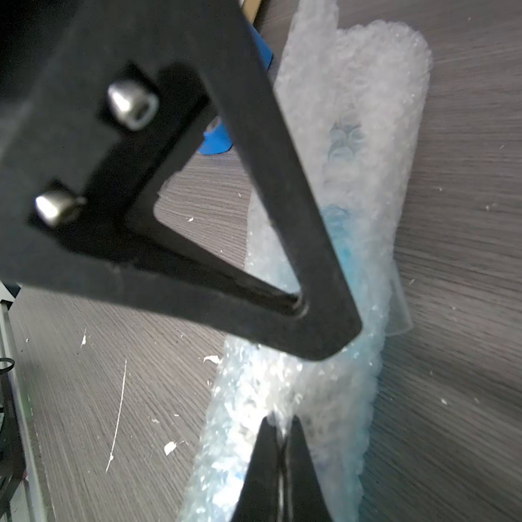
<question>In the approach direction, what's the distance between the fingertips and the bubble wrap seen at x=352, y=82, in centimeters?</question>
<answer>About 10.2 centimeters, forward only.</answer>
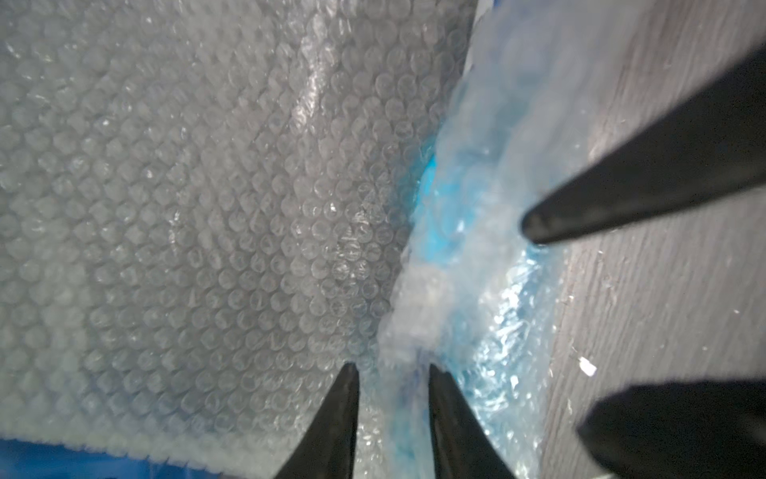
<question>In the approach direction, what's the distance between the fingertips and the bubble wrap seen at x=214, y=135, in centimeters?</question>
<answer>About 6.9 centimeters, forward only.</answer>
